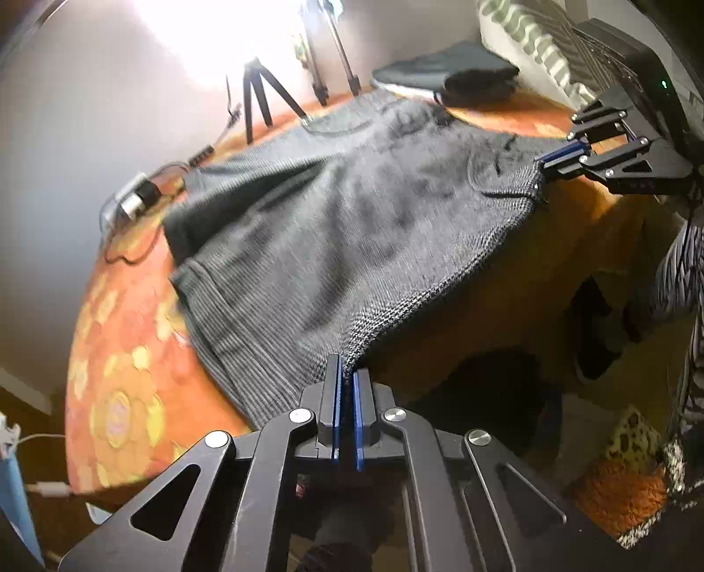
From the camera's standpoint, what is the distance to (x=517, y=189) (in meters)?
0.15

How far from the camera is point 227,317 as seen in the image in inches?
7.05

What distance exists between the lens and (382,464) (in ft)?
0.21

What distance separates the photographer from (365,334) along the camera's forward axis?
119 millimetres

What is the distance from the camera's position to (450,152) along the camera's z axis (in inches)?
8.98

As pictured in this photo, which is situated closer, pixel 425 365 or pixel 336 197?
pixel 425 365

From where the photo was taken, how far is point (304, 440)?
0.07 metres

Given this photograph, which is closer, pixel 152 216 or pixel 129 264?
pixel 129 264

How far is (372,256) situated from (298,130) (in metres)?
0.30

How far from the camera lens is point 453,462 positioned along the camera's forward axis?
0.06 metres

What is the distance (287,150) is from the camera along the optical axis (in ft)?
1.11

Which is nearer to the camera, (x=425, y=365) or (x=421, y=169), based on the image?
(x=425, y=365)

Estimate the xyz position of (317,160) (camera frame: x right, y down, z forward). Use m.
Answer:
(-0.029, -0.129, 0.243)

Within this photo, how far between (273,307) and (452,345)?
0.12 meters

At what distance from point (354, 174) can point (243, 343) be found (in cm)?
17.3

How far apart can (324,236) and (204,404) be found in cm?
15.2

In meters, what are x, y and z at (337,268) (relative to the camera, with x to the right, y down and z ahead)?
(-0.007, -0.016, 0.183)
